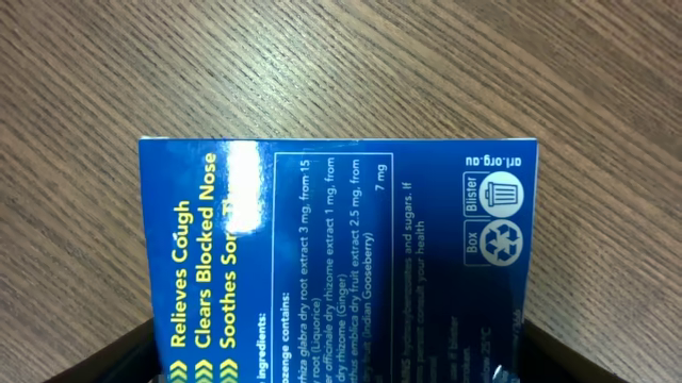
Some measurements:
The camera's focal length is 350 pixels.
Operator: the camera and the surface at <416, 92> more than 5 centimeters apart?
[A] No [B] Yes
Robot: B
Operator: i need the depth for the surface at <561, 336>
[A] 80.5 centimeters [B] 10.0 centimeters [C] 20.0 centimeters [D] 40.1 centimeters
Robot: B
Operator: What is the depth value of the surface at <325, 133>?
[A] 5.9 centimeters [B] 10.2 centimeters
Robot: B
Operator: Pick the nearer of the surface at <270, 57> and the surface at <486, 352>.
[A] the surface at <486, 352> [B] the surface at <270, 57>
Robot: A
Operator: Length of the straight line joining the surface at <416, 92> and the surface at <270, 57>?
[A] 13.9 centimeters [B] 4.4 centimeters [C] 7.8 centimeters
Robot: B
